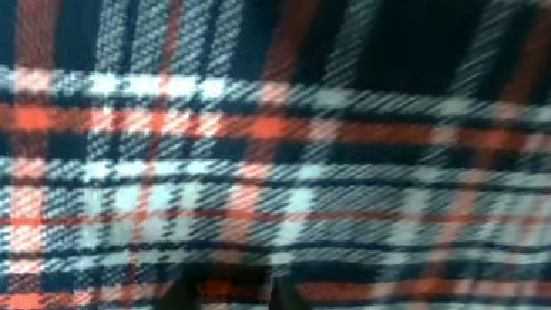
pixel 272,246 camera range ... 9.8 centimetres.
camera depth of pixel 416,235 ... 10.6 centimetres.
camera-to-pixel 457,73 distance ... 9.2 centimetres.
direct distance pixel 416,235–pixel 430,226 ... 0.4 centimetres.
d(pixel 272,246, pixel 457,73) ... 5.1 centimetres.
